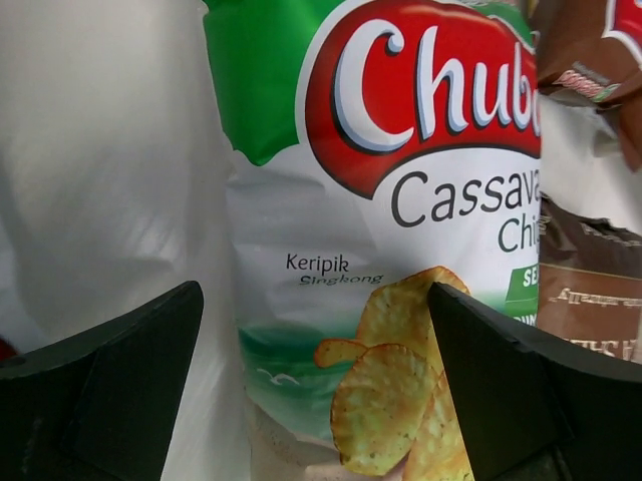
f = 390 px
measured depth of pixel (x=509, y=457): 9 centimetres.
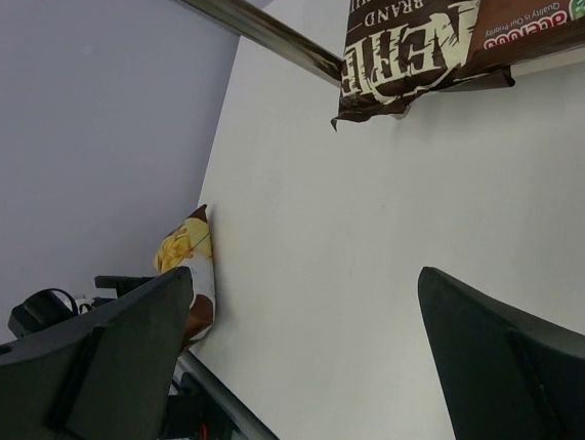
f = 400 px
measured depth of pixel (x=307, y=337): 48 centimetres.
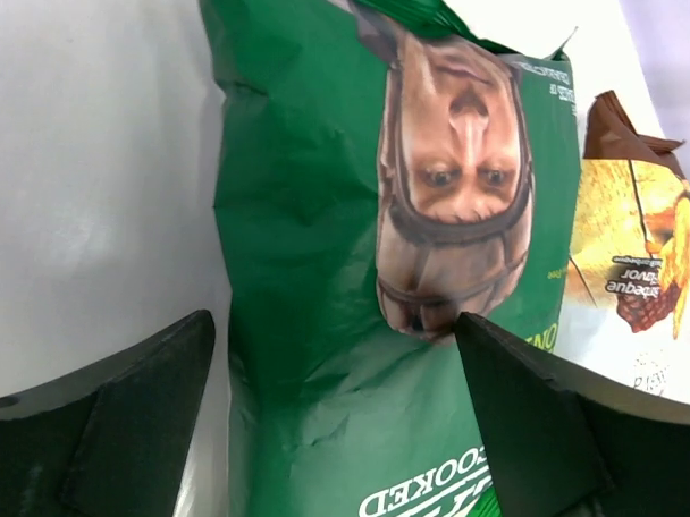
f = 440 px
measured depth of pixel (x=262, y=307): 12 centimetres.
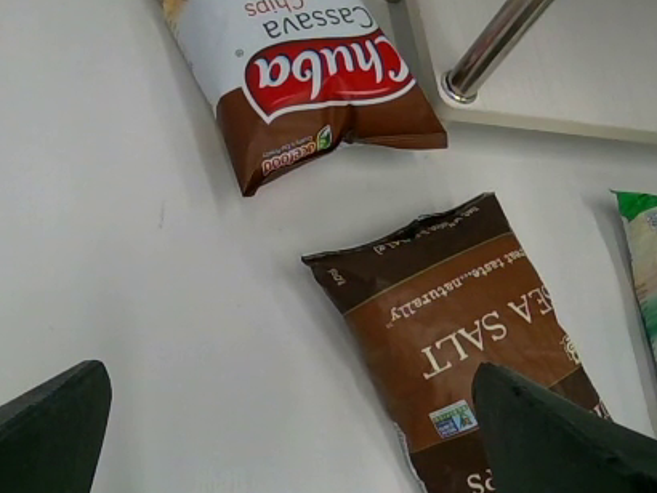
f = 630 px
measured depth of pixel (x=61, y=357): 36 centimetres.
